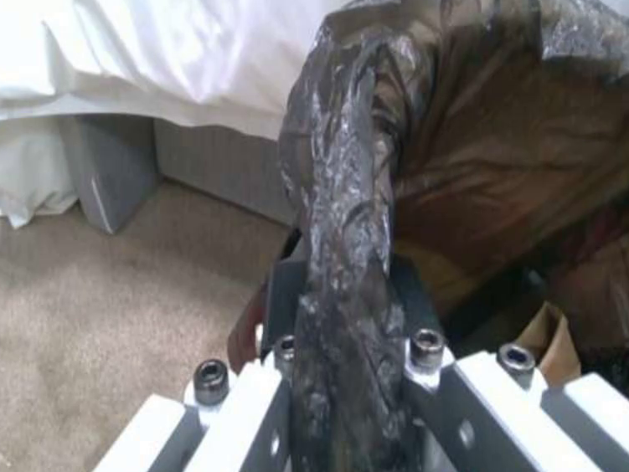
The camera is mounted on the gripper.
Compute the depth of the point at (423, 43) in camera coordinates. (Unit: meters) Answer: about 0.13 meters
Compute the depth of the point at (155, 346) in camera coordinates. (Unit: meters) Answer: about 0.58 meters
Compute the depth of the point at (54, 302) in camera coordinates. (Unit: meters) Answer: about 0.62 meters
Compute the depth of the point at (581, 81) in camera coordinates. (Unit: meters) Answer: about 0.15 meters
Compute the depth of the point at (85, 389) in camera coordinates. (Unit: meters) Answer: about 0.53 meters
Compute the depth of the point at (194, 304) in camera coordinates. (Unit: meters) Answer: about 0.62 meters
